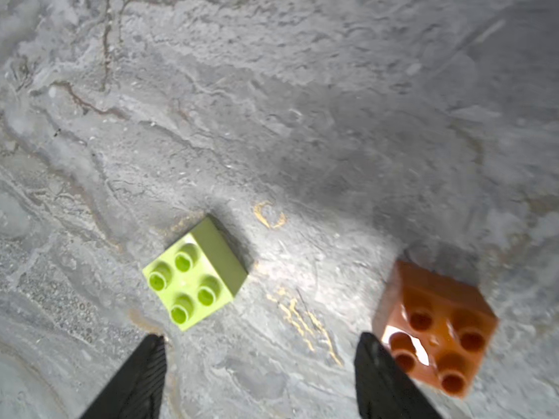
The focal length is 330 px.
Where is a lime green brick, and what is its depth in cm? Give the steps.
Location: (194, 276)
Endpoints: (160, 299), (230, 250)
Apparent size = sqrt((230 - 160)**2 + (299 - 250)**2) = 85 px
Real size ~ 3.5 cm
Distance from the camera = focal length * real size / apparent size = 330 * 3.5 / 85 = 13.6 cm
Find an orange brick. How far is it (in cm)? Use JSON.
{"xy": [436, 320], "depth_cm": 11.0}
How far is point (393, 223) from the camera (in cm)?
13.0
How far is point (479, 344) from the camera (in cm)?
10.7
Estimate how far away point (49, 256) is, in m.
0.18
